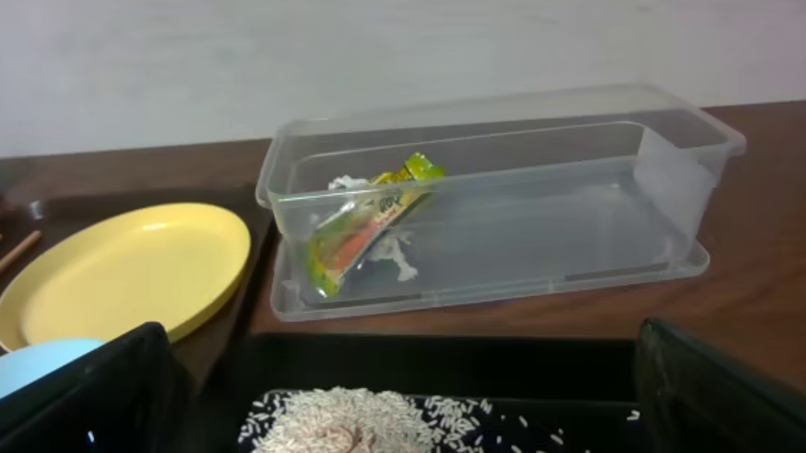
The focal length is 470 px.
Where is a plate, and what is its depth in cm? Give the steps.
Pixel: (148, 267)
Endpoints: (12, 281), (241, 267)
Span in pixels = √((241 - 12)² + (281 - 267)²) = 229 px
True span ≈ 18.1 cm
Distance = focal length · true span / span in pixels = 470 · 18.1 / 229 = 37.1 cm
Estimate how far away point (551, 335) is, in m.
0.304
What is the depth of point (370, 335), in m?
0.266
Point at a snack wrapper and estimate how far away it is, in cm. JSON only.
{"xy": [347, 234], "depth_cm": 33.4}
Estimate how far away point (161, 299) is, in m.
0.361
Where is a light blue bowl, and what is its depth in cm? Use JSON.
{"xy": [16, 368], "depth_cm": 26.0}
